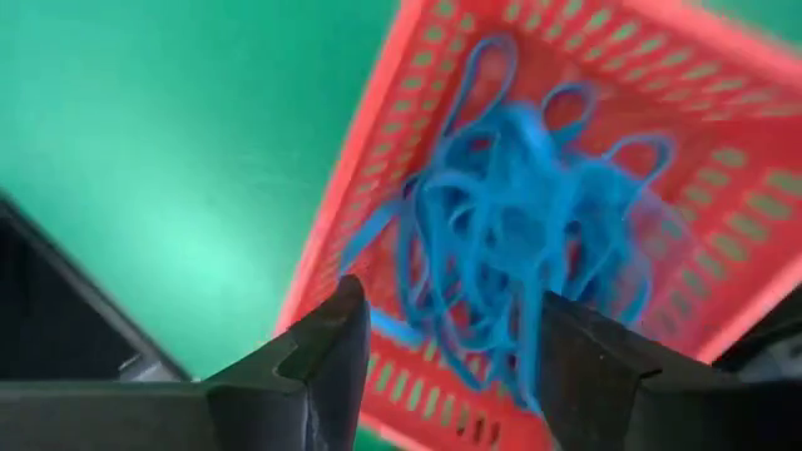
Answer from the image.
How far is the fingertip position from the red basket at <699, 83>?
84 mm
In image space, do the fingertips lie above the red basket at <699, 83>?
no
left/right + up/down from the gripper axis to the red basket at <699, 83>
right by 64 mm and up by 54 mm
